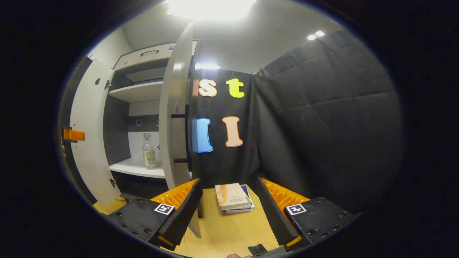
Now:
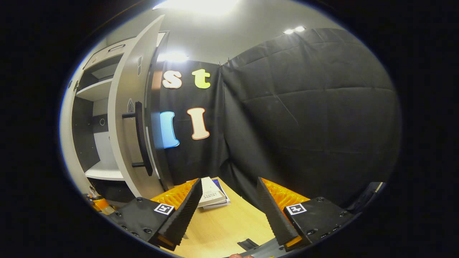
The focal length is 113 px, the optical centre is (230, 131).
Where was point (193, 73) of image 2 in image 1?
[227, 82]
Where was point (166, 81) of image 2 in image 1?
[202, 89]
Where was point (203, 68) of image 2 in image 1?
[237, 77]
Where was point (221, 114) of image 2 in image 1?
[256, 123]
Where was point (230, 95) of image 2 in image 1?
[264, 104]
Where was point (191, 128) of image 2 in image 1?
[225, 136]
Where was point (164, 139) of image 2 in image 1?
[199, 144]
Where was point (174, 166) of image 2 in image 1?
[206, 171]
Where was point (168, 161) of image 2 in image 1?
[201, 165]
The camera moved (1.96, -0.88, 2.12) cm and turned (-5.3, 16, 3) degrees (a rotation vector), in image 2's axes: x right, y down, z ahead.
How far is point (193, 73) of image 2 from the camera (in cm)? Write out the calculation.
Same point in image 1: (227, 82)
Lens distortion: too large to triangulate
Estimated depth ≈ 95.6 cm
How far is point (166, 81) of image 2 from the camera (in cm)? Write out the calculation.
Same point in image 1: (202, 89)
Lens distortion: too large to triangulate
Estimated depth ≈ 80.6 cm
